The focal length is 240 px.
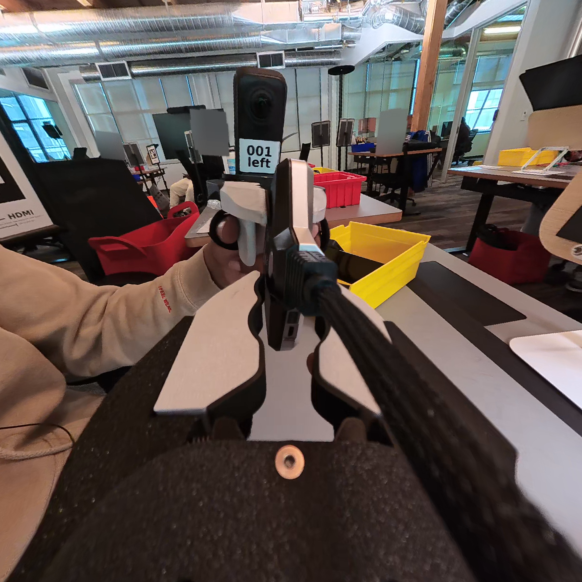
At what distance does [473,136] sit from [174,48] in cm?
587.9

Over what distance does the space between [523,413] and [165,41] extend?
6.799m

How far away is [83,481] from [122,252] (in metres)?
0.940

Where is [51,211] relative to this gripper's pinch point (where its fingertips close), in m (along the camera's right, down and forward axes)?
(-0.596, -0.191, 0.464)

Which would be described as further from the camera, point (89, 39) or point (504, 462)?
point (89, 39)

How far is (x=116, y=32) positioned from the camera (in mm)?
4058

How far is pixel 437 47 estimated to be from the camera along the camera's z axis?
11.167 feet

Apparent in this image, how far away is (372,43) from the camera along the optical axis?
4672mm

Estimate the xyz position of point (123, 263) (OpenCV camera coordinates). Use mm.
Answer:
(-583, -97, 851)

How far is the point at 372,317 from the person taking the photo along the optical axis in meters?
0.097

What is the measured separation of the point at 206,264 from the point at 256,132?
145 mm

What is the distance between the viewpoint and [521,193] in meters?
1.542

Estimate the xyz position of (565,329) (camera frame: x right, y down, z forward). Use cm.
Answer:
(45.0, 6.3, 40.1)

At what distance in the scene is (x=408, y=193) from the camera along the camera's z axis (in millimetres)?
4081

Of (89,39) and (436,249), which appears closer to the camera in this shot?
(436,249)

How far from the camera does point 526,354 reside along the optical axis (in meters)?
0.359

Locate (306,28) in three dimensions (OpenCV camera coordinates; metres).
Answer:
(0.298, -4.926, 4.574)

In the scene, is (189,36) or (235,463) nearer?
(235,463)

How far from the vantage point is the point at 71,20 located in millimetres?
3776

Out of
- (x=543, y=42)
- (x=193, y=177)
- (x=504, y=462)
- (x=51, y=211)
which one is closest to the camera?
(x=504, y=462)

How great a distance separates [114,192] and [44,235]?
1.741 ft

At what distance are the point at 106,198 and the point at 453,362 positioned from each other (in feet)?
4.196

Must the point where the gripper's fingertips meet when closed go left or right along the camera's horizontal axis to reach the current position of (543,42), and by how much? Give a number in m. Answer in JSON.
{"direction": "right", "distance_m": 3.500}

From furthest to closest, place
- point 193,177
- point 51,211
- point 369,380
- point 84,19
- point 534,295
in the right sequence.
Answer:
point 84,19 > point 193,177 > point 534,295 > point 51,211 > point 369,380

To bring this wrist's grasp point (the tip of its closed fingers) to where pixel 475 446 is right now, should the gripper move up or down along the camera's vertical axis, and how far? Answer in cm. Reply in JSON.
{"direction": "down", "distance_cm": 4.4}

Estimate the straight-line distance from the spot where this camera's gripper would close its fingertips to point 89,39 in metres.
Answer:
6.729

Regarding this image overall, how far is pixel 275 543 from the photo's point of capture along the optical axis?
40 millimetres
